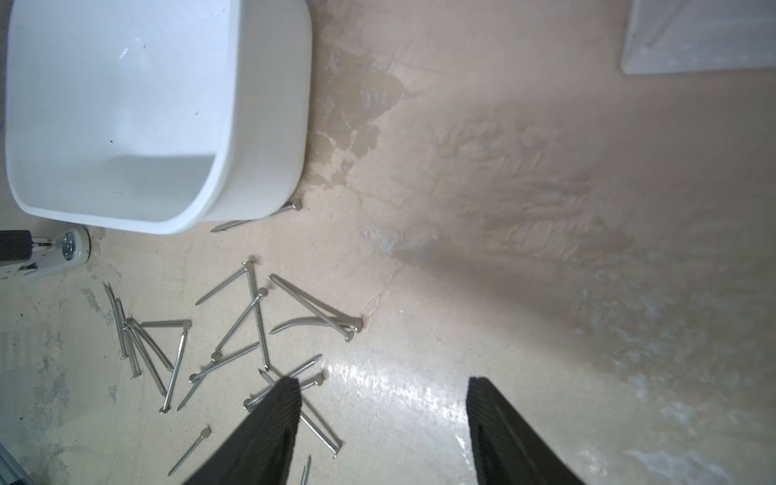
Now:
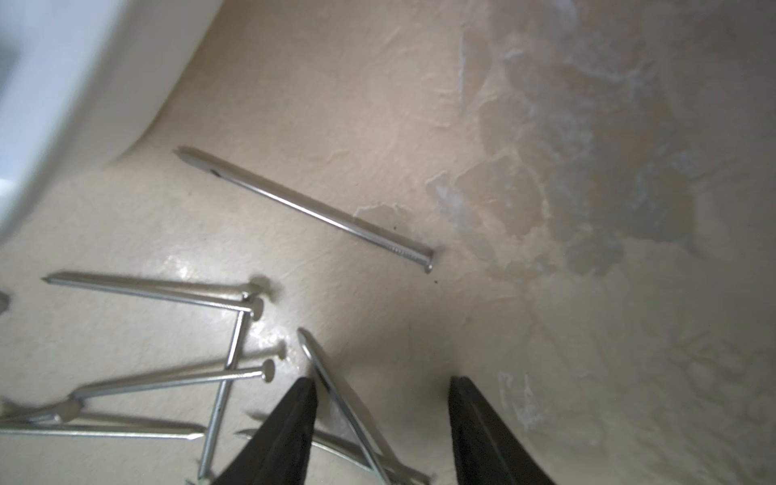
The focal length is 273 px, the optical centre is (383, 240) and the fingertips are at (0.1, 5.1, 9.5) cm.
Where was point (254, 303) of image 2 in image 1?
[250, 267]
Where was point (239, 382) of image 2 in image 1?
[260, 301]
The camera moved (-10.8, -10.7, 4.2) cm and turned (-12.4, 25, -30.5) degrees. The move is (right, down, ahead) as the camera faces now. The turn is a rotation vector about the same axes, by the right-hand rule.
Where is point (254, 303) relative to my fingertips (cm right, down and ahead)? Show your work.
In image 1: (250, 267)
Lens distortion: small
Corrected for the turn = (250, 267) rotated by (12.4, -25, 30.5) degrees = (69, 61)
Disparity in y = 61 - 303 = -242 px
Pixels from centre = 61 - 240 = -179 px
Depth = (focal length * move down - pixels from centre * move ahead) / disparity = (273 * (-10.7) - (-179) * 4.2) / (-242) = (-2921.1 - (-751.8)) / (-242) = -2169.3 / (-242) = 9.0 cm
Right of the camera: about -4.3 cm
Down from the camera: about 1.9 cm
From the fingertips = (right, down, depth) - fingertips = (-4.3, 1.9, 9.0) - (0.1, 5.1, 9.5) = (-4.4, -3.2, -0.5) cm
Between the fingers? no
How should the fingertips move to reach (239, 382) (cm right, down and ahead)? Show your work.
In image 1: (260, 301)
Lens distortion: small
Corrected for the turn = (260, 301) rotated by (12.4, -25, 30.5) degrees = (67, 115)
Disparity in y = 115 - 382 = -267 px
Pixels from centre = 115 - 240 = -125 px
Depth = (focal length * move down - pixels from centre * move ahead) / disparity = (273 * (-10.7) - (-125) * 4.2) / (-267) = (-2921.1 - (-525)) / (-267) = -2396.1 / (-267) = 9.0 cm
Right of the camera: about -4.8 cm
Down from the camera: about 4.4 cm
From the fingertips = (right, down, depth) - fingertips = (-4.8, 4.4, 9.0) - (0.1, 5.1, 9.5) = (-4.9, -0.7, -0.5) cm
Between the fingers? maybe
